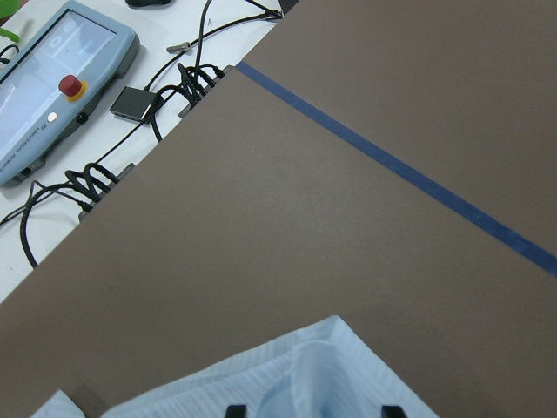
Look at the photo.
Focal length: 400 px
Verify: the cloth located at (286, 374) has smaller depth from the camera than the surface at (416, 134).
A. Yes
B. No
A

